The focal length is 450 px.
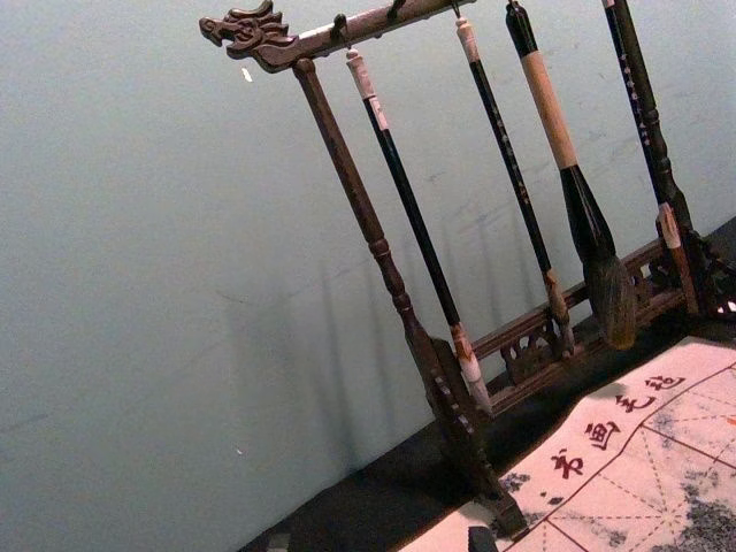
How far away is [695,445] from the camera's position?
212 mm

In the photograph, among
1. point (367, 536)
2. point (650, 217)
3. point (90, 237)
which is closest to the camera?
point (367, 536)

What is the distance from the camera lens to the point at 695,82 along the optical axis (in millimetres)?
488

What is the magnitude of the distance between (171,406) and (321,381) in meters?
0.118

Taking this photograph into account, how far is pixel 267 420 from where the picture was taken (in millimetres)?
371

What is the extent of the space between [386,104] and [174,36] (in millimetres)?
169

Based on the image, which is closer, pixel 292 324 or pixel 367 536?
pixel 367 536

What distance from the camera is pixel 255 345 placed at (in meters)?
0.364

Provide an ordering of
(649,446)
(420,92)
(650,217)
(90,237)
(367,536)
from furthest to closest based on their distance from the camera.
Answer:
(650,217)
(420,92)
(90,237)
(367,536)
(649,446)

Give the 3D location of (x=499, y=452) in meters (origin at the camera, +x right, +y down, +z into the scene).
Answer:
(0.081, 0.114, 0.280)

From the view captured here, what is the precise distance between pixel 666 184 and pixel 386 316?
9.03 inches

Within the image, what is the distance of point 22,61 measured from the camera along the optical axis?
298 millimetres

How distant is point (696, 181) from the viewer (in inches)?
19.64

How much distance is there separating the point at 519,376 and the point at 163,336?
25.7cm

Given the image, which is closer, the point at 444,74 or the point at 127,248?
the point at 127,248

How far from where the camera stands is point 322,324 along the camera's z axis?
380mm

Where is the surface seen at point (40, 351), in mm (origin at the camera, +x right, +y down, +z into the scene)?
(-231, 58, 315)

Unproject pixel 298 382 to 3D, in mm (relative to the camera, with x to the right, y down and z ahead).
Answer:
(-59, 94, 377)

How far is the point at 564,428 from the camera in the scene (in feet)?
0.851

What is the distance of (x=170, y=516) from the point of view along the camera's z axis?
1.157 feet

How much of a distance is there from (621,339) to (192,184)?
0.314 meters

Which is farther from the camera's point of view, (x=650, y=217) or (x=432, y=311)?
(x=650, y=217)

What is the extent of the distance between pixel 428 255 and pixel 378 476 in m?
0.154
